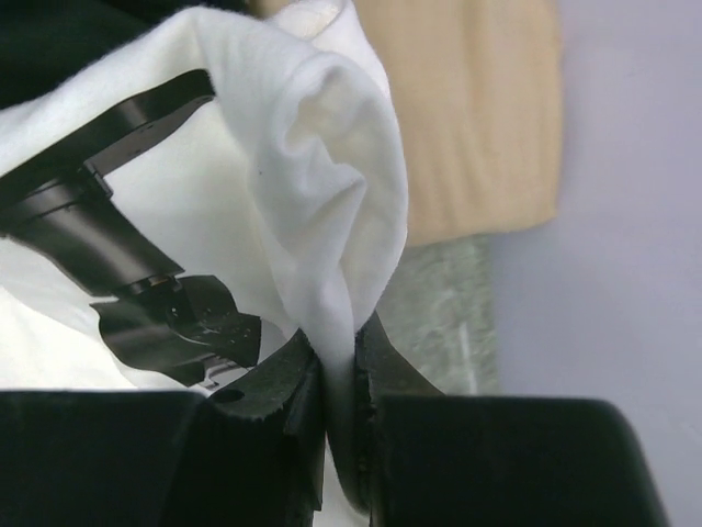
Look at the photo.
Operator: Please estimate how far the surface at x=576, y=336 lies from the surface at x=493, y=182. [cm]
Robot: 15.7 centimetres.
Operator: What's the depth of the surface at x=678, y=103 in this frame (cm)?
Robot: 27.2 centimetres.
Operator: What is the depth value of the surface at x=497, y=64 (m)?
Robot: 0.275 metres.
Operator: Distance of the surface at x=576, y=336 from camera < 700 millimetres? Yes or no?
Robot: Yes.
